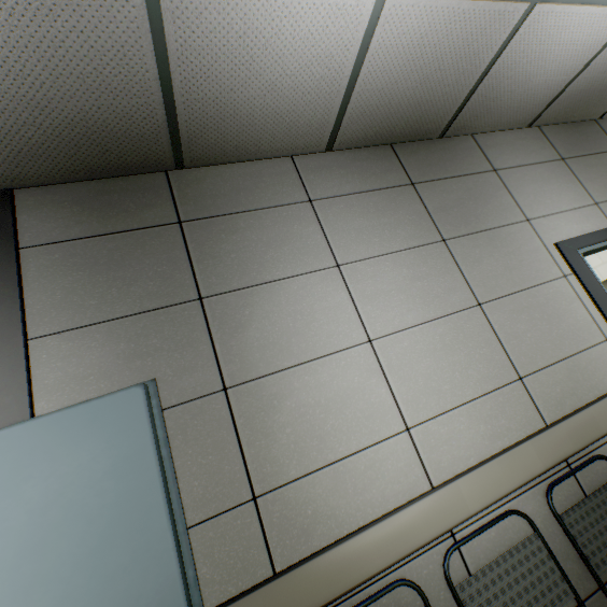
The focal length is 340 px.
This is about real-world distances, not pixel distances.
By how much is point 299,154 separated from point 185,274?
1.15 metres

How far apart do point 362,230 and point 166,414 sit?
59.9 inches

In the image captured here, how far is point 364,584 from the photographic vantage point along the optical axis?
1518 mm

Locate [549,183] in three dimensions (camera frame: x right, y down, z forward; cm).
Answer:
(205, -100, 277)

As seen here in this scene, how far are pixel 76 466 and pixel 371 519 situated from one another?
1.24 meters

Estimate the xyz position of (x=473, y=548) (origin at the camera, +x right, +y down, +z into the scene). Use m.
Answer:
(0.80, 1.14, 1.65)

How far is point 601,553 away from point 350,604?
4.03 feet

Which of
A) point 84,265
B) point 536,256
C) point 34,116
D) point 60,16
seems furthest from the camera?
point 536,256

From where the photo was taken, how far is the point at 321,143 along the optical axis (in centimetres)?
228

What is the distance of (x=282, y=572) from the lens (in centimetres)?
144

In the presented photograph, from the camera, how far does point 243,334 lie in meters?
1.80

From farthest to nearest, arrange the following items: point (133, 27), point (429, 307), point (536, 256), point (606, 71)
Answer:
point (606, 71), point (536, 256), point (429, 307), point (133, 27)

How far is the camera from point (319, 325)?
1.90m

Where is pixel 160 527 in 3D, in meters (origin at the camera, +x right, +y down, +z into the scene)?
(-0.50, 0.79, 1.27)

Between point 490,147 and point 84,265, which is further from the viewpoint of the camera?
point 490,147

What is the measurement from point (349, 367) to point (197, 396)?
0.77m

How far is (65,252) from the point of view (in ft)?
5.82

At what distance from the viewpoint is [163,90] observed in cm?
160

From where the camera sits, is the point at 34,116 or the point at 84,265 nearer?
the point at 34,116

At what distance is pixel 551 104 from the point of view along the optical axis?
2.78 m

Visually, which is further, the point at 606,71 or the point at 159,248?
the point at 606,71

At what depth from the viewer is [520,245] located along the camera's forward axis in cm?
244

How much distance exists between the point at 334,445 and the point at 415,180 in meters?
1.89
